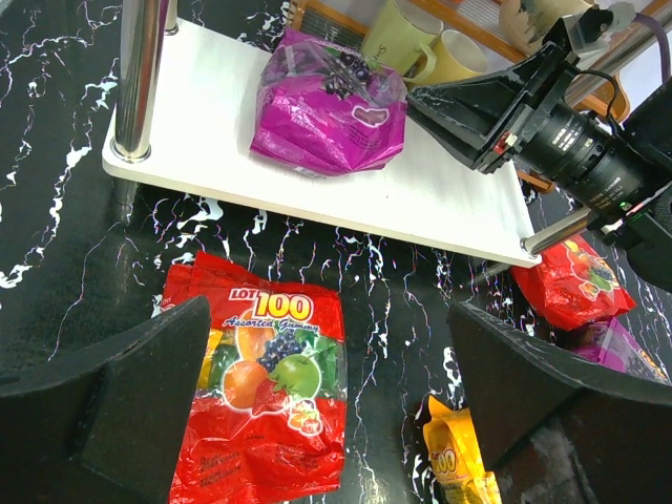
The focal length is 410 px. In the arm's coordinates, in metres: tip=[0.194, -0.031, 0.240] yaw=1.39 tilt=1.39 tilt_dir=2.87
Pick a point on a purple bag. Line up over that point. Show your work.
Purple bag: at (330, 105)
Spot straight below the gripper: (224, 389)
Offset right in the picture ≈ 0.044 m
Offset up in the picture ≈ 0.233 m
Picture right, in the arm's axes = (cos(yaw), sin(yaw)) = (cos(1.39), sin(1.39)) = (0.180, 0.984)
Picture up, in the arm's axes = (-sin(yaw), cos(yaw)) = (-0.984, 0.180)
Move = offset right · picture right + offset up · picture up = 0.044 · (0.180, 0.984) + 0.233 · (-0.984, 0.180) = (-0.221, 0.085) m
Target = tip + move = (0.194, -0.031) + (-0.221, 0.085) = (-0.027, 0.054) m
Length of the move = √((-0.221)² + 0.085²) = 0.237 m
Lined up before the move (within 0.02 m)? 0.237 ≥ 0.02, so no
